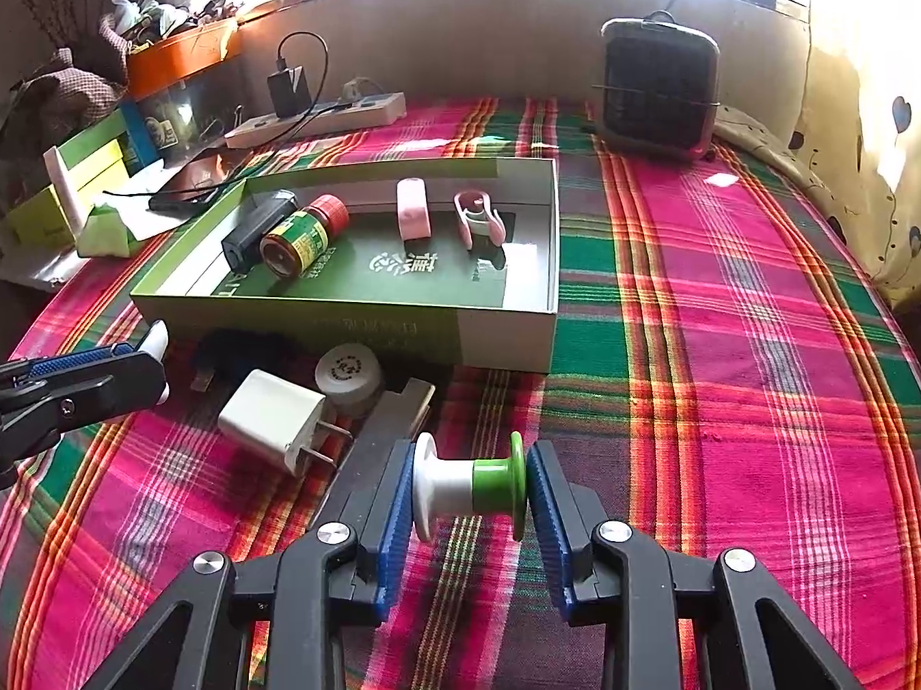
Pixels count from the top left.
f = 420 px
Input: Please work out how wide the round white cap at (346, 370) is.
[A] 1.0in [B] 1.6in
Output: A
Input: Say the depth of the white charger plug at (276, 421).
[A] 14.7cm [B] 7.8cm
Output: A
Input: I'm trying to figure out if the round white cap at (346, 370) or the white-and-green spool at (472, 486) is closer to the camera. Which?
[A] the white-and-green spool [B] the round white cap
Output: A
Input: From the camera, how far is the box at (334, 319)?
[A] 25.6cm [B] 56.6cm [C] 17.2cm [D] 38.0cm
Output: C
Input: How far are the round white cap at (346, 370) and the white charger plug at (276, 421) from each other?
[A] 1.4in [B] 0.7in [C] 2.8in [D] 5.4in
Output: A
